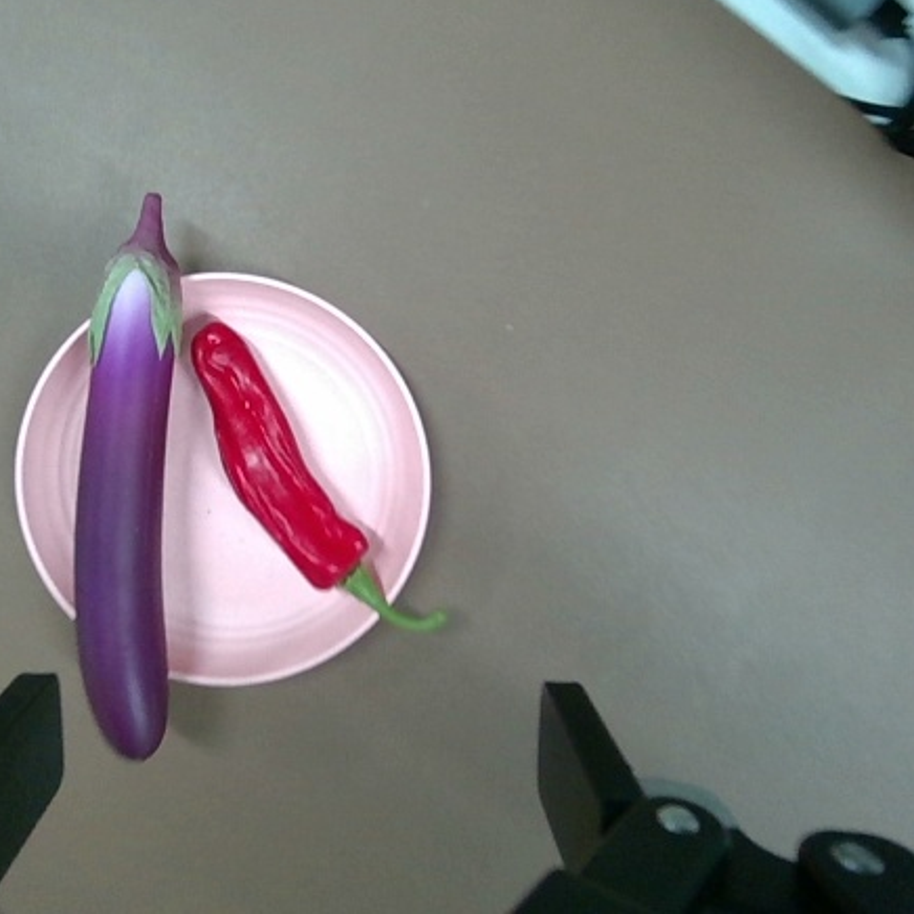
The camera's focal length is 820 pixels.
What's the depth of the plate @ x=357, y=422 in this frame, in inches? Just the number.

15.8

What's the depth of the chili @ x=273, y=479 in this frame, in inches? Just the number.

14.9

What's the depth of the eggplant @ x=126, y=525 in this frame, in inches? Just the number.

14.0

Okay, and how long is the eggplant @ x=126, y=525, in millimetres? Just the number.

230

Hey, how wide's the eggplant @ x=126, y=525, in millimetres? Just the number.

36

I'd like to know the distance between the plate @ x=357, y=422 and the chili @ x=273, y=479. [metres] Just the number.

0.052

